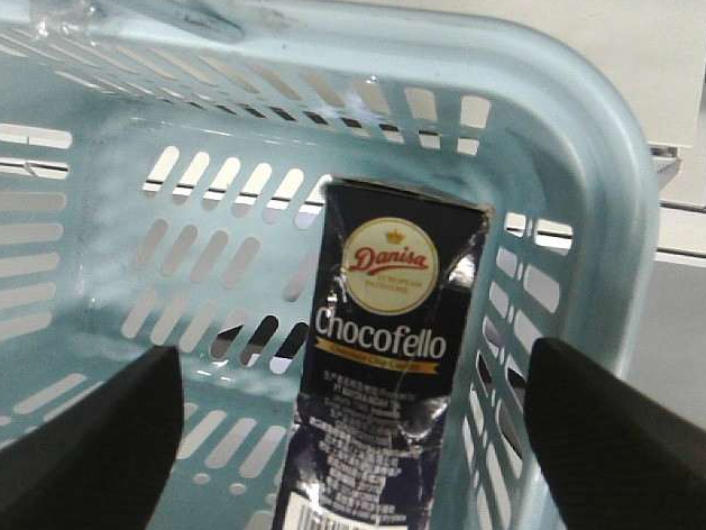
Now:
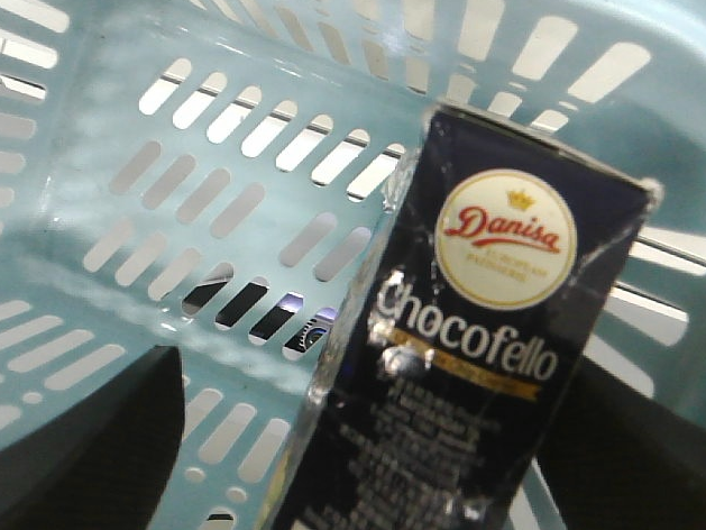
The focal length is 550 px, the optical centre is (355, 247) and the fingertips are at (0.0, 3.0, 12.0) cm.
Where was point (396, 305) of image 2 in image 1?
[327, 325]
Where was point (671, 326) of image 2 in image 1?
[553, 295]
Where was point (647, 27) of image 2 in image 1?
[471, 88]
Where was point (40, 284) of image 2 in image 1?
[91, 356]
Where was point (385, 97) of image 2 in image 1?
[341, 144]
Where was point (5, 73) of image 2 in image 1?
[30, 191]
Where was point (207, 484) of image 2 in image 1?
[248, 494]
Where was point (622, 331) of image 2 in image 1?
[530, 303]
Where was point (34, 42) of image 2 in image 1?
[49, 161]
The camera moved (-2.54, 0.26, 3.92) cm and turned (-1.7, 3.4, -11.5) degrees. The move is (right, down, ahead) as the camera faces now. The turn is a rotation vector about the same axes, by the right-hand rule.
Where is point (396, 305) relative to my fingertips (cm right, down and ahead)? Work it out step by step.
Same point in image 1: (327, 325)
Lens distortion: small
Corrected for the turn = (327, 325) rotated by (1.7, -3.4, 11.5) degrees = (281, 298)
Disparity in x = 281 - 396 = -115 px
Pixels from centre = 281 - 355 = -74 px
Depth = (focal length × move right - pixels from centre × move ahead) / disparity = (550 × (-2.54) - (-74) × 3.92) / (-115) = (-1397 - (-290.08)) / (-115) = -1106.92 / (-115) = 9.6 cm
Right of the camera = (x - centre x) × depth / focal length = (396 - 355) × 9.6 / 550 = 0.7 cm
Down from the camera = (y - centre y) × depth / focal length = (305 - 247) × 9.6 / 550 = 1.0 cm
From the fingertips = (right, down, depth) - fingertips = (0.7, 1.0, 9.6) - (0.0, 3.0, 12.0) = (0.7, -2.0, -2.4) cm
Would closing now pinch that exact spot? no
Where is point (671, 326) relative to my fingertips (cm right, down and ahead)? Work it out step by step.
Same point in image 1: (553, 295)
Lens distortion: small
Corrected for the turn = (553, 295) rotated by (1.7, -3.4, 11.5) degrees = (505, 312)
Disparity in x = 505 - 671 = -166 px
Pixels from centre = 505 - 355 = 150 px
Depth = (focal length × move right - pixels from centre × move ahead) / disparity = (550 × (-2.54) - 150 × 3.92) / (-166) = (-1397 - 588) / (-166) = -1985 / (-166) = 12.0 cm
Right of the camera = (x - centre x) × depth / focal length = (671 - 355) × 12.0 / 550 = 6.9 cm
Down from the camera = (y - centre y) × depth / focal length = (326 - 247) × 12.0 / 550 = 1.7 cm
From the fingertips = (right, down, depth) - fingertips = (6.9, 1.7, 12.0) - (0.0, 3.0, 12.0) = (6.9, -1.3, 0.0) cm
Would closing now pinch that exact spot? no
